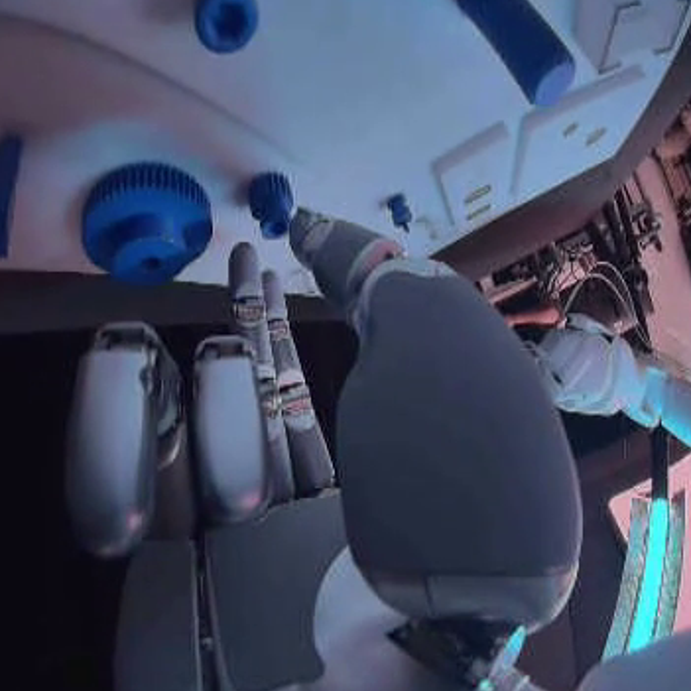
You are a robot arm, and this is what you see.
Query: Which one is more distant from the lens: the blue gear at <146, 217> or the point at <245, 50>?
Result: The blue gear at <146, 217>
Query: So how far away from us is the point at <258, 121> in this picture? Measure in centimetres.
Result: Approximately 8.6 centimetres
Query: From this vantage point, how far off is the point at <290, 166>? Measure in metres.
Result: Approximately 0.115 metres
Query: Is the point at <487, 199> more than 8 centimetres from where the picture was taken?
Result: Yes
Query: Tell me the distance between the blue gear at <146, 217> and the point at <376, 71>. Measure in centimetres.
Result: Approximately 10.0 centimetres
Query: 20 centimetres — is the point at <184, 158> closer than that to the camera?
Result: Yes
